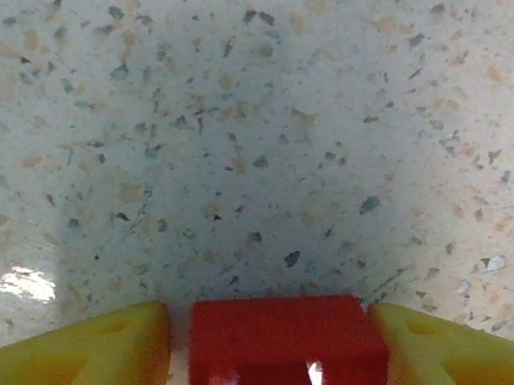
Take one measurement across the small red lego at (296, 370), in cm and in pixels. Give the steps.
Real span ≈ 3.2 cm
Edges: (189, 370), (387, 370)
Apparent span = 387 − 189 = 198 px
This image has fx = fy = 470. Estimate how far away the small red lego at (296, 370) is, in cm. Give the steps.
Distance from the camera = focal length × real span / apparent span = 470 × 3.2 / 198 = 7.6 cm
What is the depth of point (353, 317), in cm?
8.4
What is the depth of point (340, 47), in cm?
8.6
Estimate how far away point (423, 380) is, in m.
0.062
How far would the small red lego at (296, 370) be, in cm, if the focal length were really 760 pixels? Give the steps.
Distance from the camera = focal length × real span / apparent span = 760 × 3.2 / 198 = 12.3 cm
